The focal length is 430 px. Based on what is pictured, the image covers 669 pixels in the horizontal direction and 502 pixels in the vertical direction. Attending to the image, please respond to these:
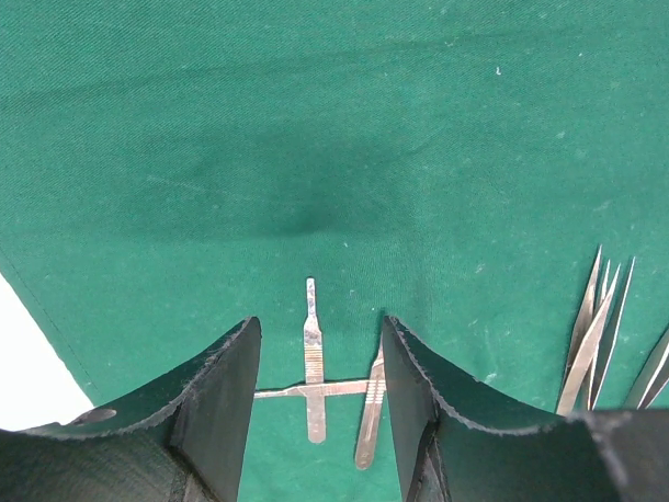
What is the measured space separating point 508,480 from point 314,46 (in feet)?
0.480

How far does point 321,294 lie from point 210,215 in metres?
0.064

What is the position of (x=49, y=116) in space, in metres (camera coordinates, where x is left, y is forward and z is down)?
(0.107, 0.161, -0.050)

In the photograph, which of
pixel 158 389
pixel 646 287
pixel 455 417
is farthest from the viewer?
pixel 646 287

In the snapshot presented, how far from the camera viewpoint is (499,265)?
0.204m

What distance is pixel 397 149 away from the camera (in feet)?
0.566

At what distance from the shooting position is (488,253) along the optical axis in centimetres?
20.0

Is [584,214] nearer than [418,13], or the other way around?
[418,13]

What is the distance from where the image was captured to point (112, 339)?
0.715ft

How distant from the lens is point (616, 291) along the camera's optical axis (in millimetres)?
215

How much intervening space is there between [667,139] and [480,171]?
8.0 centimetres

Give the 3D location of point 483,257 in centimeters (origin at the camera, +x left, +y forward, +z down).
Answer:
(-7.1, 20.1, 0.3)

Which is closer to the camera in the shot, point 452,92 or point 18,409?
point 452,92

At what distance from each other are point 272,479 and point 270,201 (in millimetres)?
205

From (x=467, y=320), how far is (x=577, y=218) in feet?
0.237

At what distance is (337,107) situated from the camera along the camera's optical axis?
0.163 meters

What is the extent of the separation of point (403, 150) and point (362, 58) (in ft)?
0.127

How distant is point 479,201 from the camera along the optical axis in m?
0.186

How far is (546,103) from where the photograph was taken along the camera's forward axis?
16.5 cm

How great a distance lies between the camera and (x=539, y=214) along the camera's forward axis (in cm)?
19.0

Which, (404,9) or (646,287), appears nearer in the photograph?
(404,9)

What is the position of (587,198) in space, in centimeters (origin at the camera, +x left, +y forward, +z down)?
(-11.3, 18.7, -2.3)

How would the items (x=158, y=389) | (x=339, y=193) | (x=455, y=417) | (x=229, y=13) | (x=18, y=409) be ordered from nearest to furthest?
(x=455, y=417)
(x=158, y=389)
(x=229, y=13)
(x=339, y=193)
(x=18, y=409)
